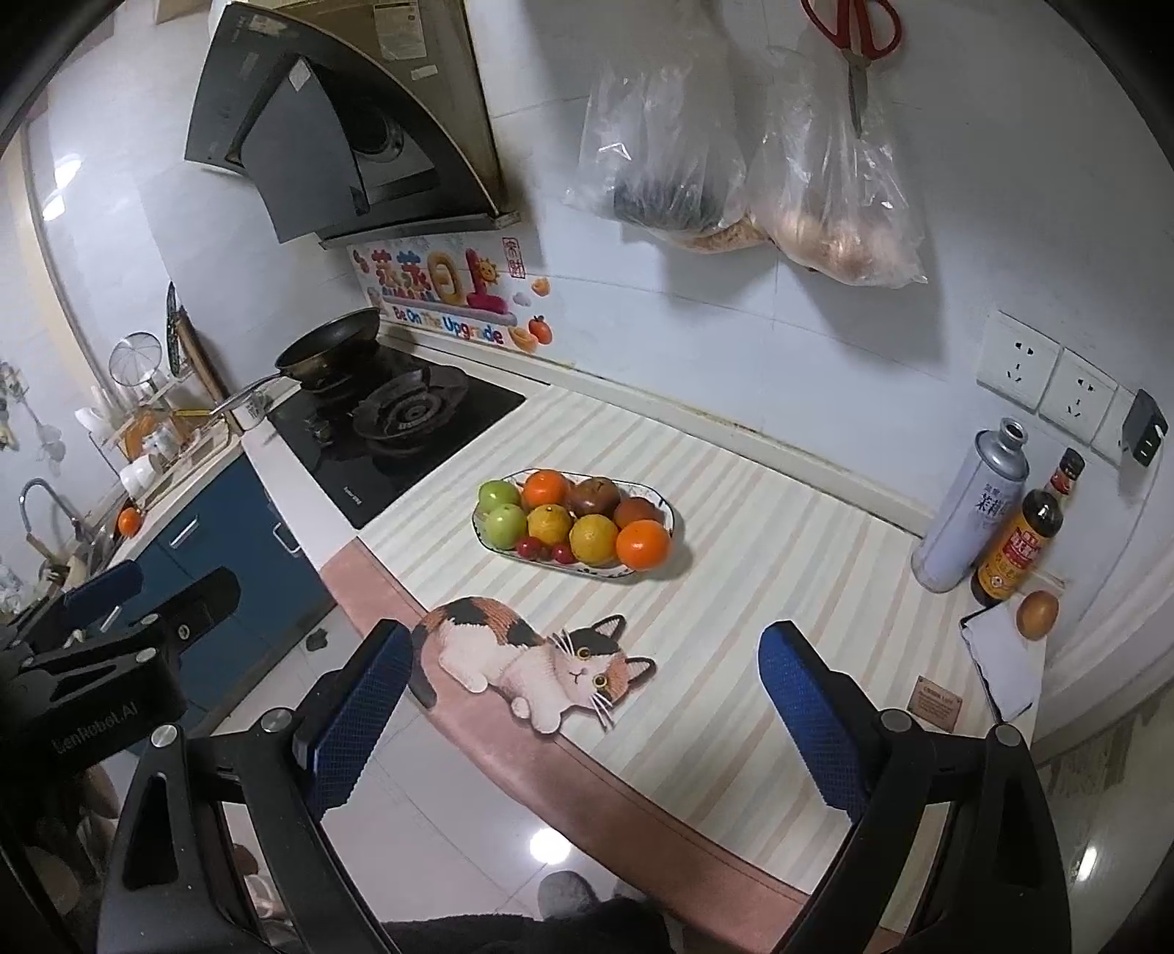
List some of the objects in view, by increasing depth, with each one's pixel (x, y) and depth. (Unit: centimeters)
clear plastic bag: [833, 199]; 27.7 cm
orange fruit: [643, 544]; 49.9 cm
cat-shaped mat: [483, 643]; 51.8 cm
orange fruit: [593, 538]; 53.0 cm
fruit plate: [615, 570]; 55.0 cm
orange fruit: [552, 525]; 56.0 cm
green apple: [503, 526]; 56.4 cm
orange fruit: [543, 487]; 60.9 cm
green apple: [493, 494]; 60.9 cm
black gas stove: [370, 432]; 81.0 cm
black frying pan: [326, 351]; 88.9 cm

